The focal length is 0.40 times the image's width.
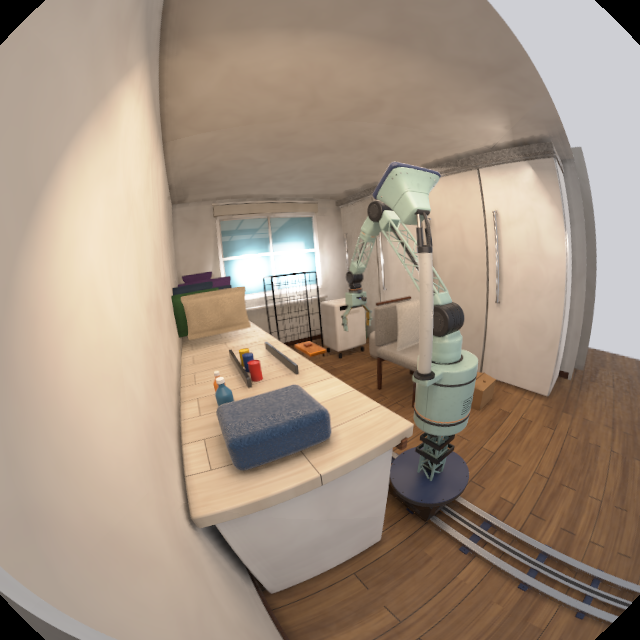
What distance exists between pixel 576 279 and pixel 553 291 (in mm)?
715

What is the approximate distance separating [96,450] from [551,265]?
9.943 ft

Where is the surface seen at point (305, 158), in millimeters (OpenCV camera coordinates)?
(-163, -1814, 2455)

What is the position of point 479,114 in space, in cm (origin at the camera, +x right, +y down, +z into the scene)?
(130.0, -167.5, 129.1)

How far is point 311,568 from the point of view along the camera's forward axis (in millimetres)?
791

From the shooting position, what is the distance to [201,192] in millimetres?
3021

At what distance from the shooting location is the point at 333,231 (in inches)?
184.76

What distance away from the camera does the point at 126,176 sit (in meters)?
0.53

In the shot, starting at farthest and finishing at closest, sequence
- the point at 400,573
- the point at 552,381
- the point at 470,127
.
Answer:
the point at 552,381
the point at 470,127
the point at 400,573

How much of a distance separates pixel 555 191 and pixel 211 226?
4.52 metres

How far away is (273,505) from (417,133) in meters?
2.81

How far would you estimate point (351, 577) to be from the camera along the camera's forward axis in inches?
31.73

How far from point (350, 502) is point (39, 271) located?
1076 mm

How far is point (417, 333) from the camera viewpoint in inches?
97.96

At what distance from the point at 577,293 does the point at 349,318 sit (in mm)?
3187

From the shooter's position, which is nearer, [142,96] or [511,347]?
[142,96]

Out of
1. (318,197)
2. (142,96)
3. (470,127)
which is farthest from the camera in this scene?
(318,197)

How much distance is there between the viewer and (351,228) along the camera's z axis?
173.15 inches

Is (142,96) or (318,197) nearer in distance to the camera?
(142,96)

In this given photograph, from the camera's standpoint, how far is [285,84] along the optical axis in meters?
1.11

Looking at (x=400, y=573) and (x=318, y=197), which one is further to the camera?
(x=318, y=197)

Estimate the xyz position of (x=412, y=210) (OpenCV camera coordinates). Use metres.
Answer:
(0.320, -0.378, 0.782)

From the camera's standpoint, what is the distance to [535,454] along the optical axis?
1280mm
